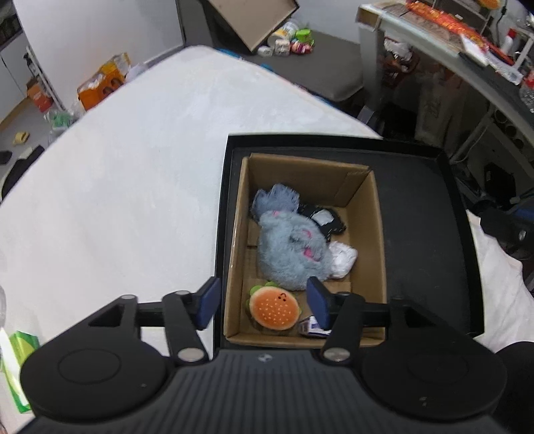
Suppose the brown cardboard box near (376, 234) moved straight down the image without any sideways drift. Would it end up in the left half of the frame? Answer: No
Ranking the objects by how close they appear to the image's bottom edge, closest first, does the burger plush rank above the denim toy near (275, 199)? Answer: Yes
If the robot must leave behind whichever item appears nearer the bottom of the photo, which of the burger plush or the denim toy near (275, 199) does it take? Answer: The denim toy
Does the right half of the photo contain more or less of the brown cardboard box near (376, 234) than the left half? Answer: More
